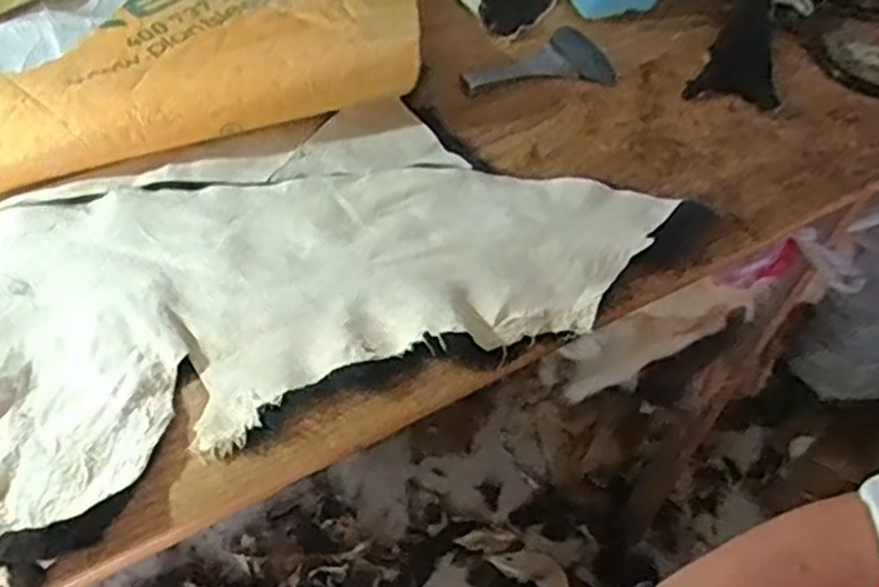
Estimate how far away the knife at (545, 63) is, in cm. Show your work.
Edges: (460, 78), (614, 69)
Actual size across the view ≈ 14.0 cm
Size in pixels = √((614 - 460)² + (78 - 69)²) = 154 px
Focal length ≈ 770 px
Distance from the camera = focal length · actual size / size in pixels = 770 · 14.0 / 154 = 70.0 cm
